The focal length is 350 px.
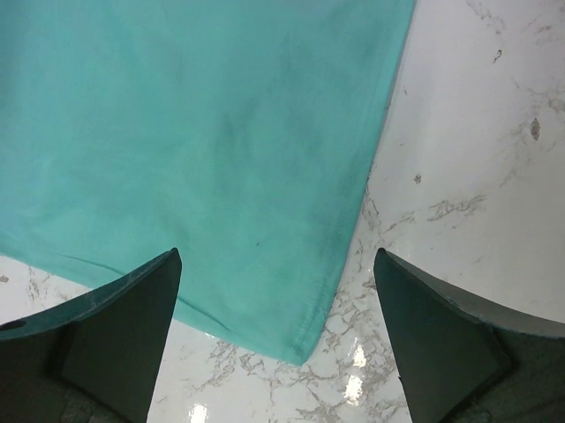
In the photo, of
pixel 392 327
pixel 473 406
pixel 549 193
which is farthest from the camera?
pixel 549 193

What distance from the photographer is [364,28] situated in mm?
244

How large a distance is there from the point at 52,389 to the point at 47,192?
297mm

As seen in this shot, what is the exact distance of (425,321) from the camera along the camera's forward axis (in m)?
0.099

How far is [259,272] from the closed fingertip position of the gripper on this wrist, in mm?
127

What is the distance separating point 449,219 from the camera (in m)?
0.241

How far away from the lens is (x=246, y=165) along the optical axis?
0.269m

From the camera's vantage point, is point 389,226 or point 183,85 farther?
point 183,85

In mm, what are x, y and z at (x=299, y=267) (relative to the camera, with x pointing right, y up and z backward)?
(14, -42, -265)

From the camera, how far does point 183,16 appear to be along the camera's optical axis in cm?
27.2

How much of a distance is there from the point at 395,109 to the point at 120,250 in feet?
0.818

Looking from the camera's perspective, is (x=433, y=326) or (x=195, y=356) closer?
(x=433, y=326)

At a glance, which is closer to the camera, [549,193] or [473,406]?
[473,406]

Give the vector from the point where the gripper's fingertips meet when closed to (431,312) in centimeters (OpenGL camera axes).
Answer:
(4.4, -0.7, 5.4)

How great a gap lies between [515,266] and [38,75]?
41.4 centimetres

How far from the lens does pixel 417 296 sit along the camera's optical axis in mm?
105

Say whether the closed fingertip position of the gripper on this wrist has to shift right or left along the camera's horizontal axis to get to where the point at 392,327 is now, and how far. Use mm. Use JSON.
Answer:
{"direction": "right", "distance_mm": 44}

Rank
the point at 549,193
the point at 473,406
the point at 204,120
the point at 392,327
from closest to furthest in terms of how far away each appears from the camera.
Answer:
the point at 473,406, the point at 392,327, the point at 549,193, the point at 204,120

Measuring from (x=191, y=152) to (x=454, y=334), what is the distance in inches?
9.40

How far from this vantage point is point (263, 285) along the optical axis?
272 mm

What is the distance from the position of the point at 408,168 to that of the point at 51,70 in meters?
0.311

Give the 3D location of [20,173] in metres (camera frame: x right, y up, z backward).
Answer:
(-0.239, 0.036, -0.313)

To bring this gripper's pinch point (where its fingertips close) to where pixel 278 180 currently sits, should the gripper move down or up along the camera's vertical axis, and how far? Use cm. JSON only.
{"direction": "up", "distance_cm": 4.5}

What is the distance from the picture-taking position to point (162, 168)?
0.283 m

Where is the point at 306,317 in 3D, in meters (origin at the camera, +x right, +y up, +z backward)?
(0.020, -0.081, -0.266)

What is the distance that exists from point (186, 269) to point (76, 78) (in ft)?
0.626

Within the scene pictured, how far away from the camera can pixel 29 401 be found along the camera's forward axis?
0.063 m
